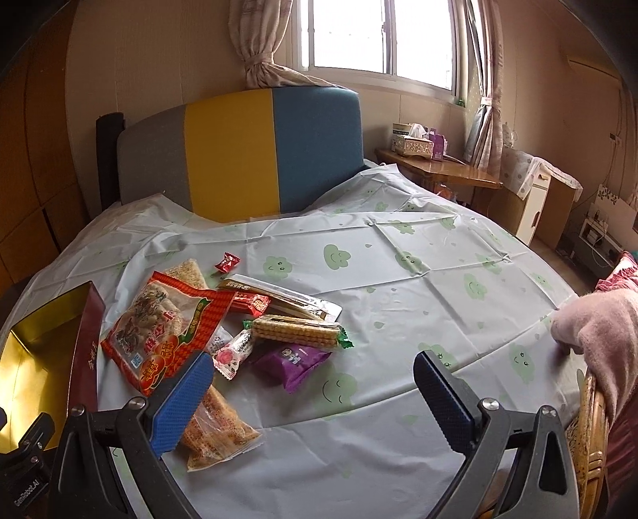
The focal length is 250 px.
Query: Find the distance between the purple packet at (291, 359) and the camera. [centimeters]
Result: 21.2 centimeters
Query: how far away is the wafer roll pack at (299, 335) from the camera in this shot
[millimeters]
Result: 233 millimeters
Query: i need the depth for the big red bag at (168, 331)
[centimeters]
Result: 22.3 centimeters
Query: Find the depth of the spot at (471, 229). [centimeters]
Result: 48.0 centimeters
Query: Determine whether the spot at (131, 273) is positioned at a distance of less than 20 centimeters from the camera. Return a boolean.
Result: False
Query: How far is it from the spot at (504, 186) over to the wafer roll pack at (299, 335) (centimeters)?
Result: 165.9 centimeters
